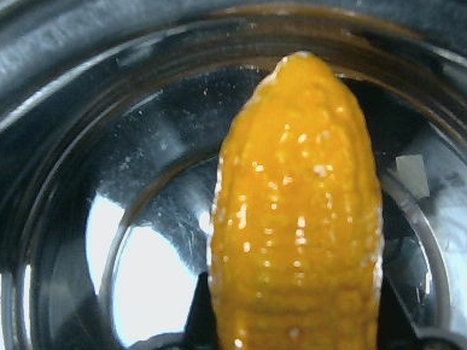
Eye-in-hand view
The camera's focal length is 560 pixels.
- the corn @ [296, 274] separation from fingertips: 5.0 cm
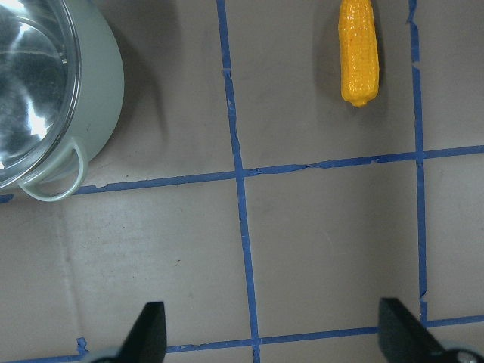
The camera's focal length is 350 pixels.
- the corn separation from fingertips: 32.5 cm
